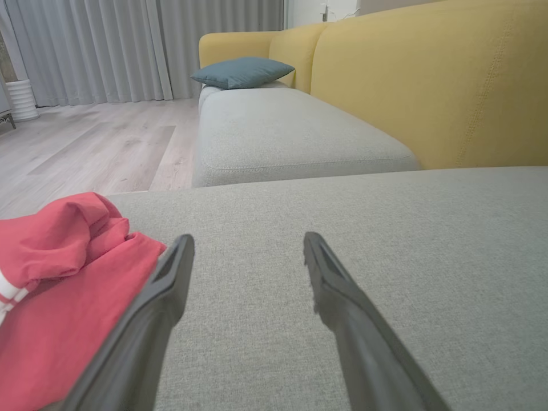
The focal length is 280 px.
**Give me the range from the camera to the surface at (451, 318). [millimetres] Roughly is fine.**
232

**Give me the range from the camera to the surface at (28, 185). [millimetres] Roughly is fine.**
1273

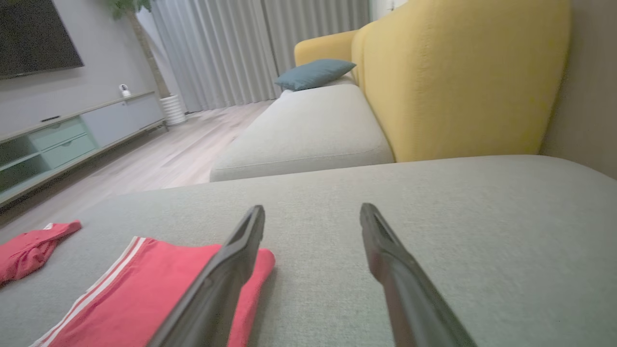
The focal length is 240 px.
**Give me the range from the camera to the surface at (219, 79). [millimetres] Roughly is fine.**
3702

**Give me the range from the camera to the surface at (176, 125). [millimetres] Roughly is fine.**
3281

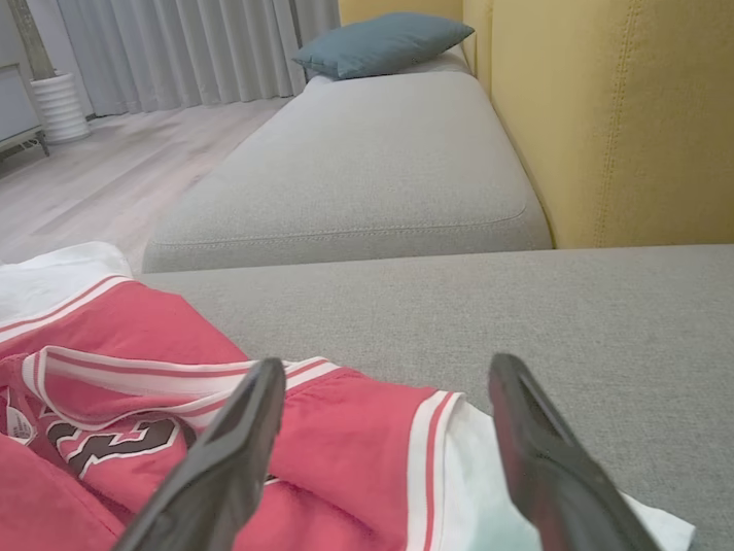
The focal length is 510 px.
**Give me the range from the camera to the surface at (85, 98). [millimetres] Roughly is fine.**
3984

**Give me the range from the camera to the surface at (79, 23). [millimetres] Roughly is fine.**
3747

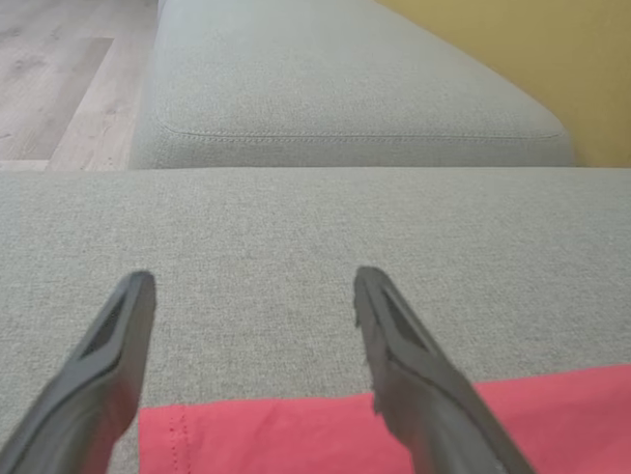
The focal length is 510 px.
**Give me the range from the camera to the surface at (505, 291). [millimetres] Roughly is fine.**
291

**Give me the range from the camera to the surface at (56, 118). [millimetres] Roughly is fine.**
1367

